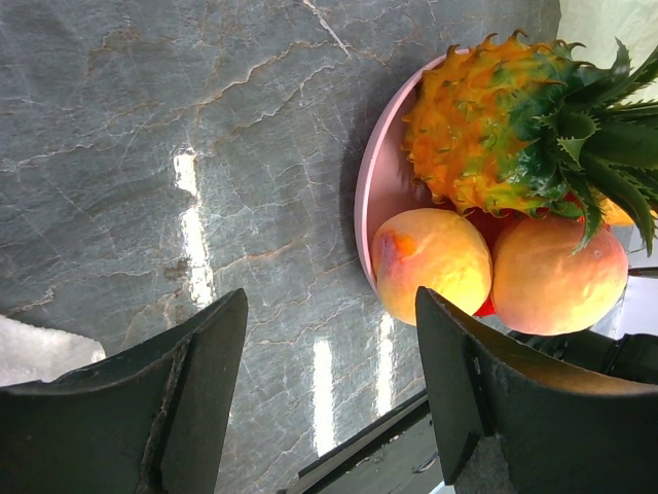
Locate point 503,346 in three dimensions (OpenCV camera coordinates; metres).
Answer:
(0.038, 0.022, 0.091)

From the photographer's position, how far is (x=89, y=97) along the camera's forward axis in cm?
16.2

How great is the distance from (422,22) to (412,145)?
0.09m

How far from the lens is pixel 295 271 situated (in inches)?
9.98

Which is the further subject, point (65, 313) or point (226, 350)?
point (65, 313)

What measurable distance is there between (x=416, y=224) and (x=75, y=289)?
0.17 meters

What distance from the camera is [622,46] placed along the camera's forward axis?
0.18 m

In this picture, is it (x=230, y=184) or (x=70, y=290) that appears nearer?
(x=70, y=290)

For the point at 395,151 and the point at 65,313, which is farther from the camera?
the point at 395,151

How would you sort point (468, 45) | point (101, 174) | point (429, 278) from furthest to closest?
point (468, 45) > point (429, 278) > point (101, 174)

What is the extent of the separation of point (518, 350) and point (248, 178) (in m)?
0.17

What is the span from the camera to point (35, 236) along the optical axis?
0.534ft

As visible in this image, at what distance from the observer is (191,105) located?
0.19m

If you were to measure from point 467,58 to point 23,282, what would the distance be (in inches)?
9.44

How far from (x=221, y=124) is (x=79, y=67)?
6.2 centimetres

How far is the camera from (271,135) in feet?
0.72

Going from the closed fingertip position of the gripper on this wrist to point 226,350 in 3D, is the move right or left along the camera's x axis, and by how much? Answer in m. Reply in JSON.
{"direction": "left", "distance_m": 0.031}

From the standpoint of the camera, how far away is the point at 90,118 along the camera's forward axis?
0.17 metres

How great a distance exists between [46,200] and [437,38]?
0.844 ft

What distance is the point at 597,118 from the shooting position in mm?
174

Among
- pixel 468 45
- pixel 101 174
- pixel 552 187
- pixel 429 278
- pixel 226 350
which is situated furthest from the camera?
pixel 468 45

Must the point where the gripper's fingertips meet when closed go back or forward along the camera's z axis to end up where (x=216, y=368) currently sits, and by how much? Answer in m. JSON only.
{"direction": "back", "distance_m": 0.039}

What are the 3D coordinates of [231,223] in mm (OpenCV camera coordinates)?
(-55, -13, 217)

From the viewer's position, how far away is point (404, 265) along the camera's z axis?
22.4cm

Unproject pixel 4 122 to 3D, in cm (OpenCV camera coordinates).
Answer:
(-12.2, -4.7, 14.8)

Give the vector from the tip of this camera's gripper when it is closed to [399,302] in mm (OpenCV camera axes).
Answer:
(40, 13, 88)

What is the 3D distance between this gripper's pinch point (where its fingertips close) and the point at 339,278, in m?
0.13
